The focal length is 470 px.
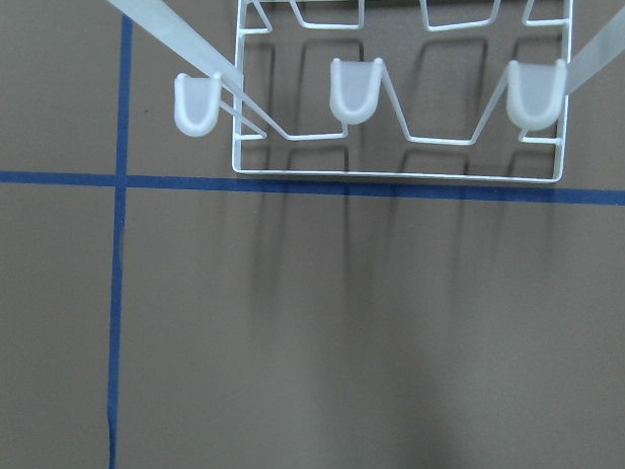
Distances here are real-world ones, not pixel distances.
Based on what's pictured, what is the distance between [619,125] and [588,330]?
0.138m

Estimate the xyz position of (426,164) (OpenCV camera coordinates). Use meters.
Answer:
(0.081, -0.050, 0.330)

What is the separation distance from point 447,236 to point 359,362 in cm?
11.3

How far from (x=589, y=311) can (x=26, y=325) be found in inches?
17.50

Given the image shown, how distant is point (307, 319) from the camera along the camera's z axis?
1.164ft

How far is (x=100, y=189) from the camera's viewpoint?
388mm

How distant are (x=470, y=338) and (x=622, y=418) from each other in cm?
11.0

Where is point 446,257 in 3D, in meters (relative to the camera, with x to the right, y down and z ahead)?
(0.095, 0.017, 0.332)

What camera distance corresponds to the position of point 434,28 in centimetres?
32.5

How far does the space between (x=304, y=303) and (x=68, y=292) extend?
20.4 centimetres

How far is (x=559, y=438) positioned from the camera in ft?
1.051

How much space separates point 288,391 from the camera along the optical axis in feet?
1.182

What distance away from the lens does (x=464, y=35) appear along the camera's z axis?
323 millimetres

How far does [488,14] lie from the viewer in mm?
319

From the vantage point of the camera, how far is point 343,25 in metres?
0.335

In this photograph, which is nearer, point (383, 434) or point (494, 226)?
point (494, 226)

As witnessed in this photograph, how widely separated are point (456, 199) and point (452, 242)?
0.031 m

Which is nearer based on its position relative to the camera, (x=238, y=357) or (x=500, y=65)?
(x=500, y=65)

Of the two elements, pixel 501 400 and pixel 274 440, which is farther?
pixel 274 440

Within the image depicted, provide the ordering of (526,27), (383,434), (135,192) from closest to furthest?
(526,27) → (383,434) → (135,192)

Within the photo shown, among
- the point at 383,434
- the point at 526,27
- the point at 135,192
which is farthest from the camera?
the point at 135,192

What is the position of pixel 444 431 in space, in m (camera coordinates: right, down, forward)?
(0.095, 0.141, 0.337)

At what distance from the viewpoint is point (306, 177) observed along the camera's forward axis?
34.9cm
